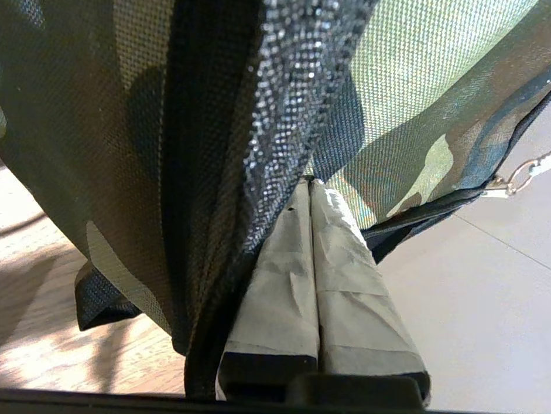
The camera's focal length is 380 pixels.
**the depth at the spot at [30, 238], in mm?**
239 mm

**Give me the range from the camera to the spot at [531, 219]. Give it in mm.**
649 mm

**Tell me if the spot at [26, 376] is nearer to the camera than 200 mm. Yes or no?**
No

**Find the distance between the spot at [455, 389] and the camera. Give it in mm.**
725 mm

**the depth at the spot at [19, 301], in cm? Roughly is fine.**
25 cm

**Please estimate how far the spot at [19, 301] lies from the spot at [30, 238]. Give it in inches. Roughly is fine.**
2 in

